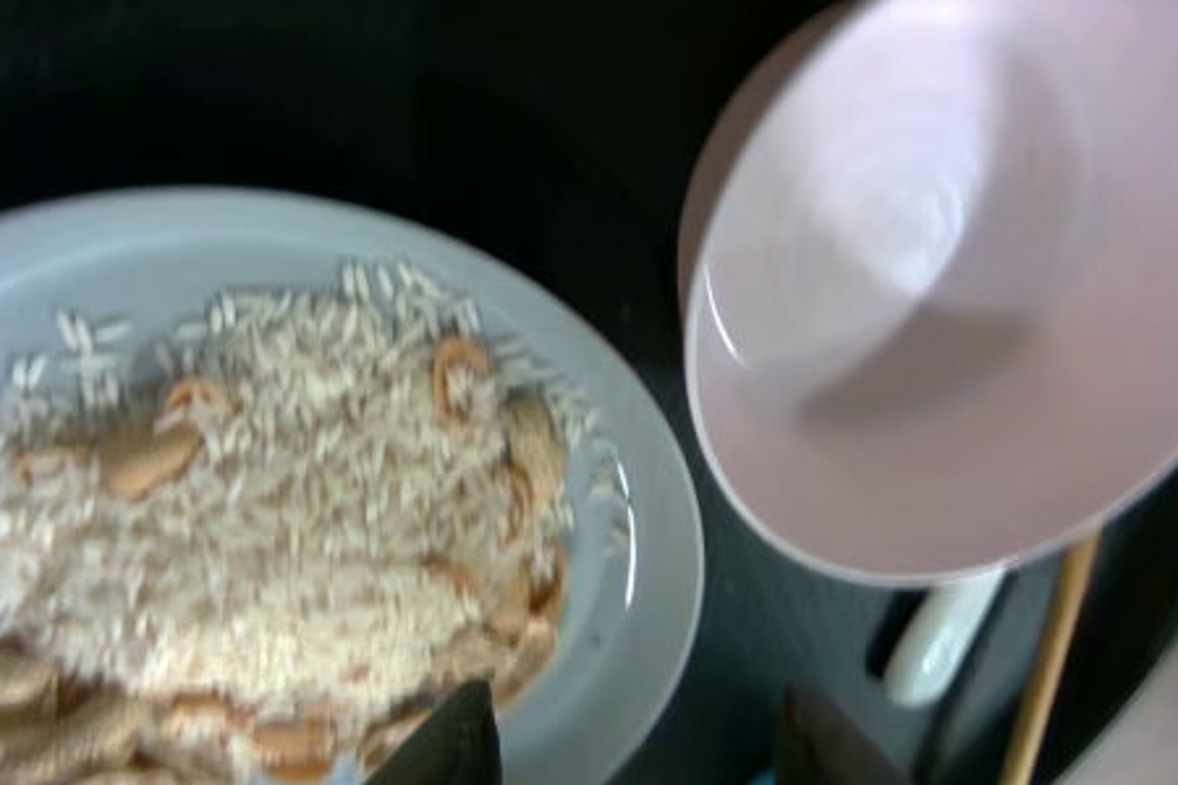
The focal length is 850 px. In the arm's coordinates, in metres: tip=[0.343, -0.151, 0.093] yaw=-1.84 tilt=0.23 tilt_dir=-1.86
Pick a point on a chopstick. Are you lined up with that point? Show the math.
Chopstick: pixel (1079, 576)
Going straight down, the gripper lands at: (537, 382)
Gap right in the picture ≈ 0.147 m
Gap up in the picture ≈ -0.069 m
Picture right, in the arm's axes = (cos(yaw), sin(yaw)) = (cos(-1.84), sin(-1.84)) = (-0.266, -0.964)
Picture up, in the arm's axes = (-sin(yaw), cos(yaw)) = (0.964, -0.266)
Move = gap right × picture right + gap up × picture up = 0.147 × (-0.266, -0.964) + (-0.069) × (0.964, -0.266) = (-0.106, -0.123) m
Goal = tip + move = (0.343, -0.151) + (-0.106, -0.123) = (0.237, -0.274) m
Distance to move = √((-0.106)² + (-0.123)²) = 0.162 m
Lined up (within 0.02 m)? 0.162 ≥ 0.02, so no
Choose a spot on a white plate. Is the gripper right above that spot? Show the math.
White plate: pixel (132, 255)
Going straight down, the gripper lands at: (537, 382)
Gap right in the picture ≈ -0.070 m
Gap up in the picture ≈ 0.033 m
Picture right, in the arm's axes = (cos(yaw), sin(yaw)) = (cos(-1.84), sin(-1.84)) = (-0.266, -0.964)
Picture up, in the arm's axes = (-sin(yaw), cos(yaw)) = (0.964, -0.266)
Move = gap right × picture right + gap up × picture up = -0.070 × (-0.266, -0.964) + 0.033 × (0.964, -0.266) = (0.050, 0.059) m
Goal = tip + move = (0.343, -0.151) + (0.050, 0.059) = (0.393, -0.092) m
Distance to move = √(0.050² + 0.059²) = 0.077 m
Lined up (within 0.02 m)? 0.077 ≥ 0.02, so no
